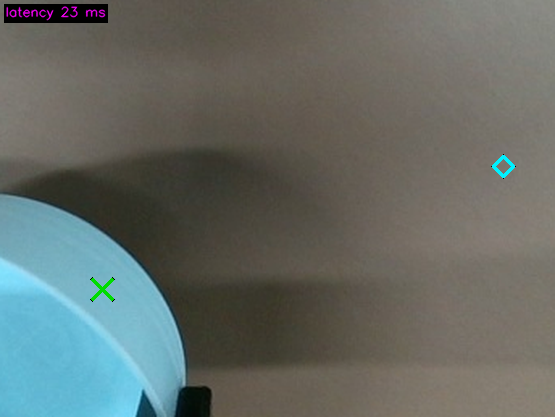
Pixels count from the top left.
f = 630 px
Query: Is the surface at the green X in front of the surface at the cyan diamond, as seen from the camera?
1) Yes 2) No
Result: 1) Yes
